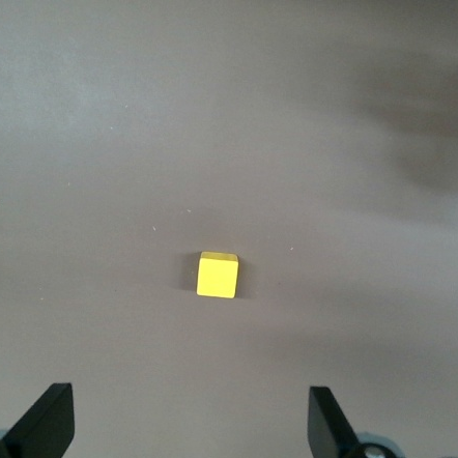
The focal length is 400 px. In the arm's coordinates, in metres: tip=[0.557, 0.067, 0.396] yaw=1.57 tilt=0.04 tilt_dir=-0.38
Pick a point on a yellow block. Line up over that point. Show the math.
Yellow block: pixel (217, 268)
Spot straight below the gripper: (215, 248)
Gap right in the image ≈ 0.003 m
Gap up in the image ≈ -0.019 m
Image right, in the arm's axes = (cos(yaw), sin(yaw)) = (cos(1.57), sin(1.57)) = (0.001, 1.000)
Image up, in the arm's axes = (-sin(yaw), cos(yaw)) = (-1.000, 0.001)
Move = gap right * image right + gap up * image up = 0.003 * (0.001, 1.000) + (-0.019) * (-1.000, 0.001) = (0.019, 0.003) m
Goal = tip + move = (0.557, 0.067) + (0.019, 0.003) = (0.576, 0.070) m
Distance to move = sqrt(0.019^2 + 0.003^2) = 0.019 m
Lined up before the move (within 0.02 m)? 0.019 < 0.02, so yes
